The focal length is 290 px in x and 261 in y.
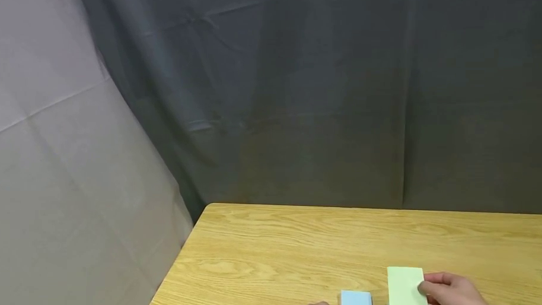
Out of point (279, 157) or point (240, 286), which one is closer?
point (240, 286)

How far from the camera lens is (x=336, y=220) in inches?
29.15

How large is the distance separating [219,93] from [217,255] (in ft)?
1.463

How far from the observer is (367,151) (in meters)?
0.658

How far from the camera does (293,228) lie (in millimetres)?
744

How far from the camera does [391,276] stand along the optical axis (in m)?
0.497

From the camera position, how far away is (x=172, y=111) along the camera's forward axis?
28.18 inches

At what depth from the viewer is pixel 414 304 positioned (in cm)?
45.9

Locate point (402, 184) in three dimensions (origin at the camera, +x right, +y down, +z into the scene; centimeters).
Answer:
(28.5, 8.0, 68.8)

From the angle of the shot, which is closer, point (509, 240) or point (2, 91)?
point (2, 91)

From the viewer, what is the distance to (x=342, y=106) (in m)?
0.610

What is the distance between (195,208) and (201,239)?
15.3 centimetres

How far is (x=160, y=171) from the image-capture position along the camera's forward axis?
2.191 ft

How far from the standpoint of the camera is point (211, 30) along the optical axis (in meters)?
0.588

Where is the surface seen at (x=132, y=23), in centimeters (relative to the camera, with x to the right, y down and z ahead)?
(-29.8, -30.9, 60.4)

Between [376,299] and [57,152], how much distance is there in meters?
0.629

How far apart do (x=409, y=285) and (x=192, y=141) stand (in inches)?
22.72

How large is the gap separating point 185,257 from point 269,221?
0.249m

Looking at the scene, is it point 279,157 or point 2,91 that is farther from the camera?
point 279,157

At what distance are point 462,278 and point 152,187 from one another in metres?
0.582

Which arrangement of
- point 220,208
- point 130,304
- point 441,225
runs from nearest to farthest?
1. point 130,304
2. point 441,225
3. point 220,208

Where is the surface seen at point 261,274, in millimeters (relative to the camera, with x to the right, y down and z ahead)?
(-22, 307, 644)

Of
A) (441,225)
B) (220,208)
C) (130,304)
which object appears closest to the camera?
(130,304)
